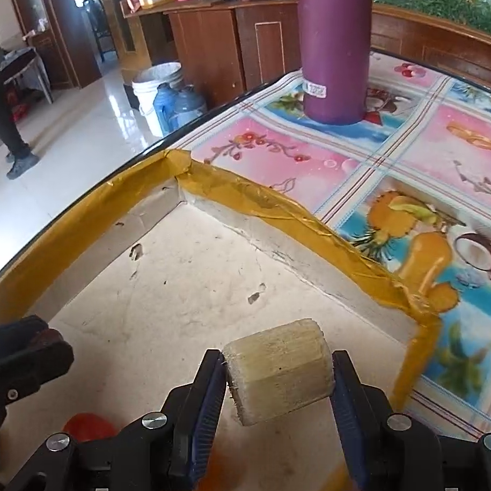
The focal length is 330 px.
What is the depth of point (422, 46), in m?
0.806
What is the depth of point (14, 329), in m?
0.122
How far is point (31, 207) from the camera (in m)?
1.533
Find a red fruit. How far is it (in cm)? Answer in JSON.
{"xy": [86, 427], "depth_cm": 12.0}
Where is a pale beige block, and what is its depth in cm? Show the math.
Location: (279, 369)
Endpoints: (229, 386), (330, 354)
Apparent span = √((330 − 229)² + (386 − 354)²) = 106 px
Physical span ≈ 3.5 cm
Depth = focal length × physical span / apparent span = 330 × 3.5 / 106 = 10.9 cm
